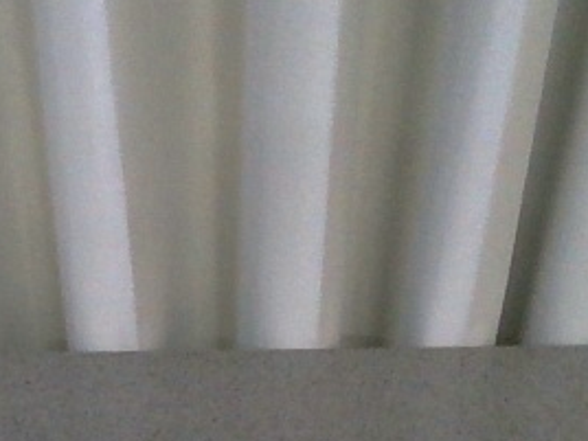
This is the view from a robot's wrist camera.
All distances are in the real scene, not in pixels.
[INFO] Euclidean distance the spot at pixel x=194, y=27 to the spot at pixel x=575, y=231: 30 cm.
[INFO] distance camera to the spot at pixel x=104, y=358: 63 cm.
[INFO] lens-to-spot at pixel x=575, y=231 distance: 65 cm.
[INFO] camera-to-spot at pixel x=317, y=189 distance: 60 cm.
